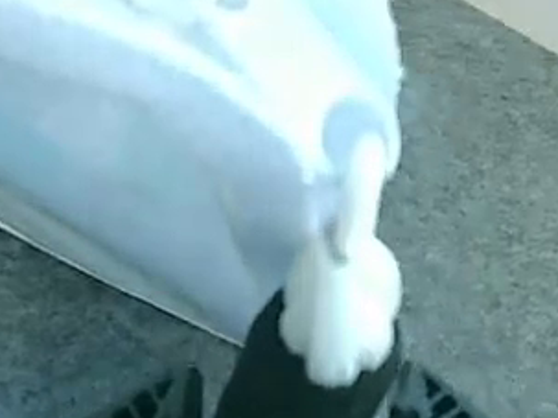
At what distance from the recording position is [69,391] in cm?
22.6

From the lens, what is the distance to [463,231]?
0.31m

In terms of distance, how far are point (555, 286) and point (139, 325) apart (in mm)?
150

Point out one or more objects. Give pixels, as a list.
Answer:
- pouch (74,30)

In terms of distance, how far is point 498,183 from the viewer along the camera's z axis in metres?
0.34

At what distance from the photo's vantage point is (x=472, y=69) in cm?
40.5

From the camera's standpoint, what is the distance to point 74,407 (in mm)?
222

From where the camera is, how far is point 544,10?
43.1 cm

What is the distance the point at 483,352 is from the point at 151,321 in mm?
106

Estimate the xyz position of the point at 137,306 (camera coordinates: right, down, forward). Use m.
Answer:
(-0.043, 0.030, 0.251)

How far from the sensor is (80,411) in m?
0.22

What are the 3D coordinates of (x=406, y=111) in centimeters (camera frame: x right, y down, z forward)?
(5.5, -4.2, 36.4)

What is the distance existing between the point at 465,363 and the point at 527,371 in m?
0.02

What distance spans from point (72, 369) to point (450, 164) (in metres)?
0.18

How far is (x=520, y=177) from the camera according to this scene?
346mm
